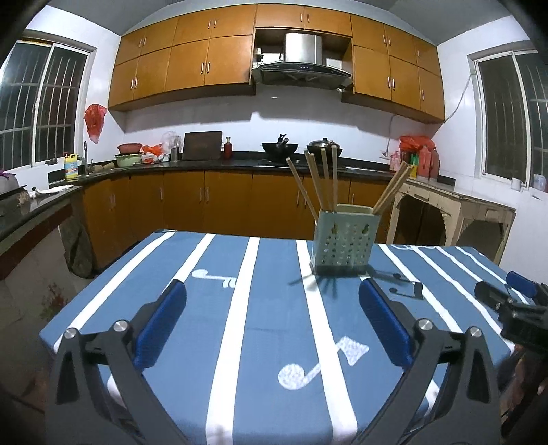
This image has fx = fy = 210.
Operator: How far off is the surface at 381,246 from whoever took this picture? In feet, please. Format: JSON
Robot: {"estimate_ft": 1.9}
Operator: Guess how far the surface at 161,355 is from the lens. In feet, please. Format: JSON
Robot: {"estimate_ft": 0.7}
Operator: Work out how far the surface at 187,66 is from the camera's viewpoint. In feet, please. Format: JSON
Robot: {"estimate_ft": 4.6}
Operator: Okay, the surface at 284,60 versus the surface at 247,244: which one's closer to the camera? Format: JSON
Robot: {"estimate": "surface at 247,244"}
